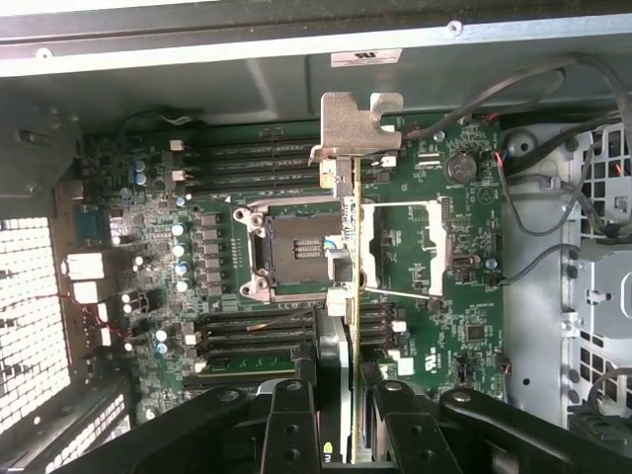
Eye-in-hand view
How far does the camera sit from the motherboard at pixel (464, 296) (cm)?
28.9cm, roughly.
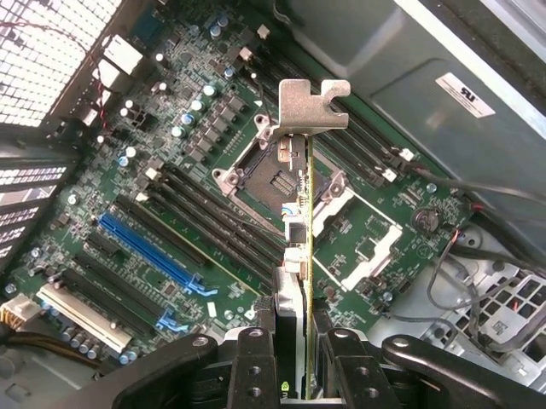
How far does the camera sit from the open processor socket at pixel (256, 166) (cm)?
27.5cm, roughly.
